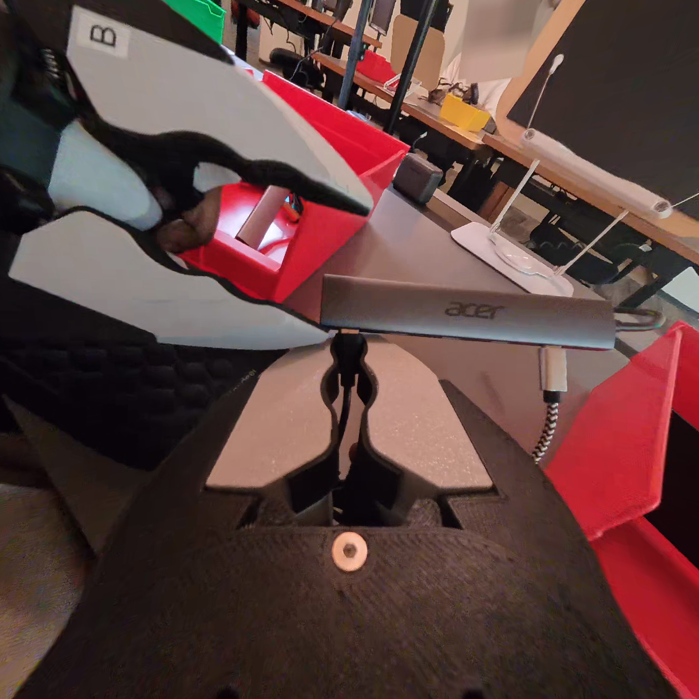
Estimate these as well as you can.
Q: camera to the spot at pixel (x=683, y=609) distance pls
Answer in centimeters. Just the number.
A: 19.9
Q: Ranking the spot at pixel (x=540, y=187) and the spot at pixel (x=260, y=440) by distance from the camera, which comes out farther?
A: spot at pixel (x=540, y=187)
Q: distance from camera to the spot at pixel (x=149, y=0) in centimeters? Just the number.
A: 7.9
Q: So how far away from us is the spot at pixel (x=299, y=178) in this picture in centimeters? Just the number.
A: 9.4
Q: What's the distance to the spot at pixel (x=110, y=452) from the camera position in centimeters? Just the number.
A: 14.7
